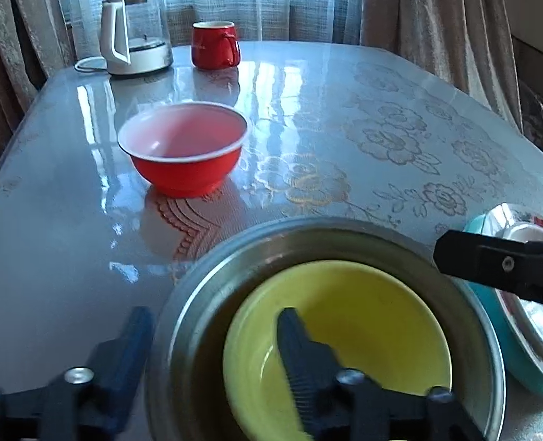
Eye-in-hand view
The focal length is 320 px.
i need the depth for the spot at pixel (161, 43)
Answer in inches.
20.3 inches.

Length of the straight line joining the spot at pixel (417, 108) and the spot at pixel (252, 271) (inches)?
19.7 inches.

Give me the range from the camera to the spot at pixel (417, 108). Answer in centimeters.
51.2 centimeters.

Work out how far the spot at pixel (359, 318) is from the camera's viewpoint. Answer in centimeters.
17.9 centimeters.

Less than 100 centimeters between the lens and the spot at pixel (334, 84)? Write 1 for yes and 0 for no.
1

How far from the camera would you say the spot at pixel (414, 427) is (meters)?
0.067 meters.

